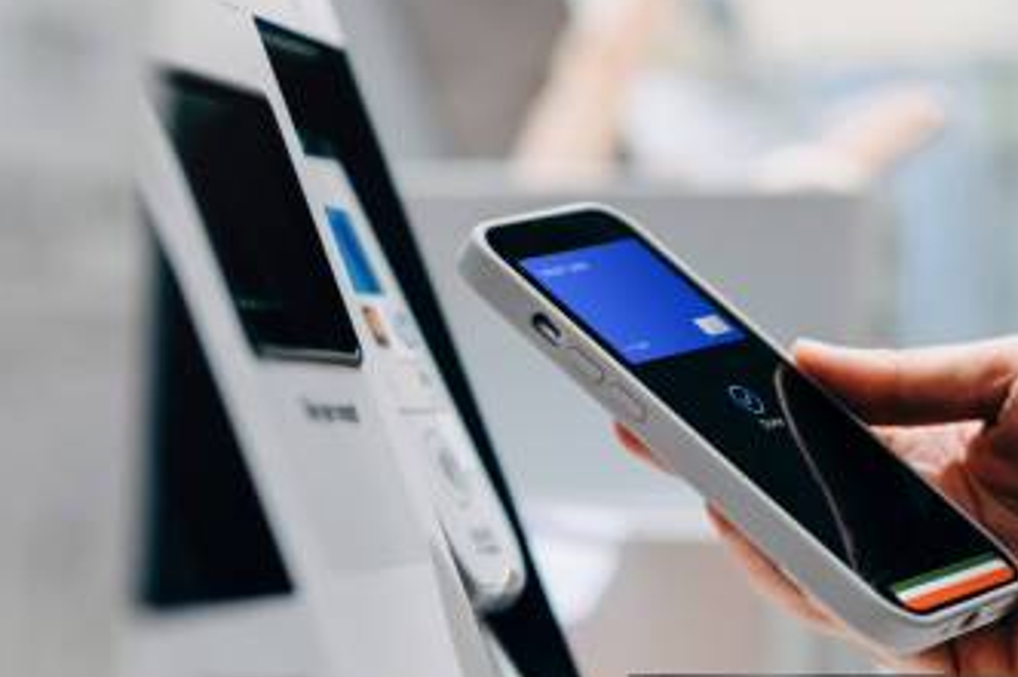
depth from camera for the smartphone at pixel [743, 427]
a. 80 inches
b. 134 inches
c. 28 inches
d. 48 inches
c
